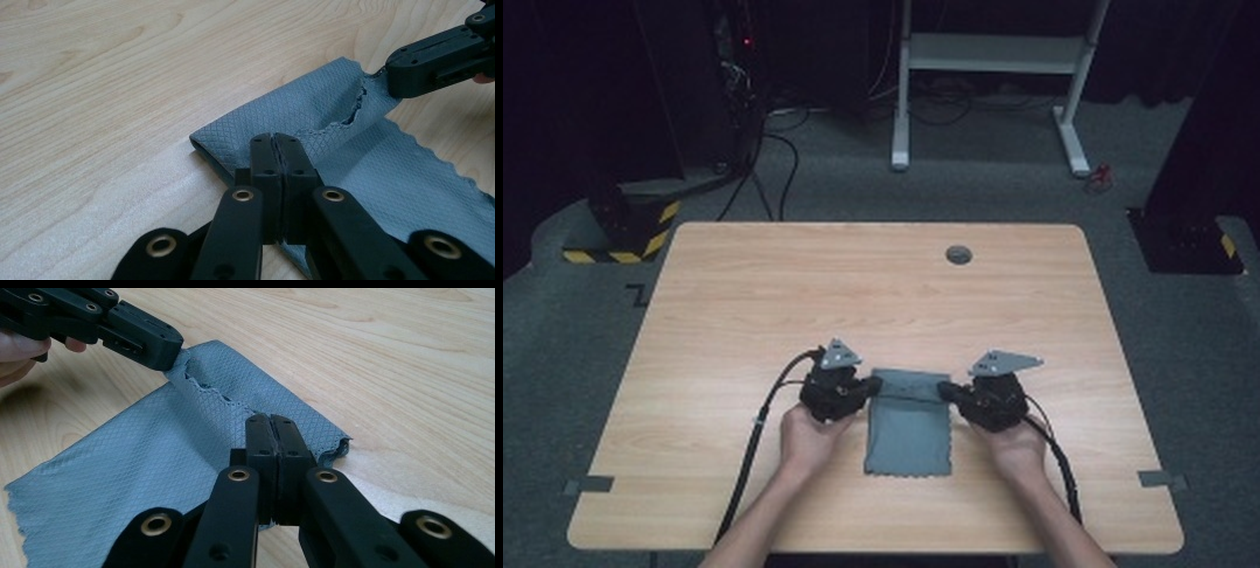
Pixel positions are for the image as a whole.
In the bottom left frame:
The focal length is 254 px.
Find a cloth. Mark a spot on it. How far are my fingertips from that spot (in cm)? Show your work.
Where the fingertips would meet: pixel (267, 447), depth ≈ 11.2 cm
Cloth: pixel (146, 463), depth ≈ 14.1 cm
Forward = object depth − fingertip depth = 14.1 − 11.2 = 2.9 cm
Right of the fingertips ≈ -6.5 cm
Down from the fingertips ≈ 1.1 cm
Straight-line distance = √(forward² + right² + down²) = √(2.9² + (-6.5)² + 1.1²) = 7.2 cm
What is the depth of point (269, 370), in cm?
18.1
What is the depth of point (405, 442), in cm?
13.6
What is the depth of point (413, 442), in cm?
13.5
